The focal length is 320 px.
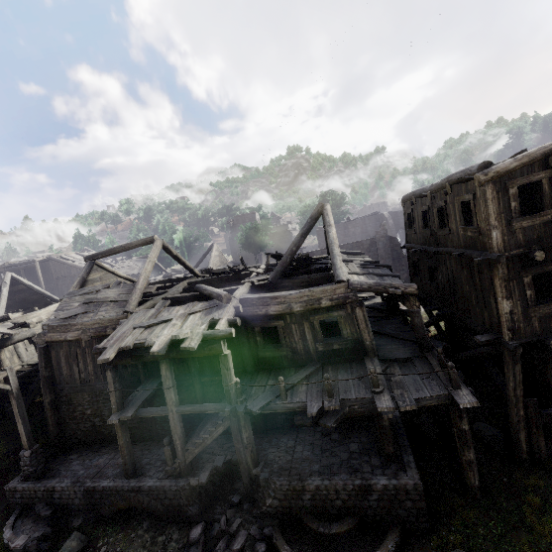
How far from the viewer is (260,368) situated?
13098mm

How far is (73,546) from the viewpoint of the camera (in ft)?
36.1

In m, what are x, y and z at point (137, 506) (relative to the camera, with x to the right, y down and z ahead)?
(-5.06, 8.36, 11.57)

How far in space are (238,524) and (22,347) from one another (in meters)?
19.4

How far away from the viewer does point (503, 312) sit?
10623mm

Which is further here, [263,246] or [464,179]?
[263,246]

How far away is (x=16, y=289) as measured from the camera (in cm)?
2499

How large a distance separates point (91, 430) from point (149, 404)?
11.6 feet

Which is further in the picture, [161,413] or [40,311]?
[40,311]

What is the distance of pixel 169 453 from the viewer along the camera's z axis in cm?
1173

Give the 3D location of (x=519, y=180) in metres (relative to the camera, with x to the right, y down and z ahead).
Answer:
(7.55, -2.97, 10.16)

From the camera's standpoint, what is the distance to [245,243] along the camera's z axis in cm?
4987

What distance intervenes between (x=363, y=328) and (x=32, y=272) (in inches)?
1837

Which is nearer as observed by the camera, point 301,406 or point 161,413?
point 301,406

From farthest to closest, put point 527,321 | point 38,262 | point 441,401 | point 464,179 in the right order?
point 38,262 > point 464,179 > point 527,321 > point 441,401

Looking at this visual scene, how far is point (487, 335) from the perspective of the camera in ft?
37.2

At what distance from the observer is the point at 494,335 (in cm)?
1121

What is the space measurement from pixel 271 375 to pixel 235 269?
8.75 meters

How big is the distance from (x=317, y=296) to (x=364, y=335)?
2250 mm

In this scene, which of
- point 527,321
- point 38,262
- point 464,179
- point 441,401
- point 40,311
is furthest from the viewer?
point 38,262

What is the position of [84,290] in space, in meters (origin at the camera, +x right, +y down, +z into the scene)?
(-9.81, 0.75, 15.78)

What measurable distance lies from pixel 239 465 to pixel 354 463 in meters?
3.93

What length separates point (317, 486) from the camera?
1012cm
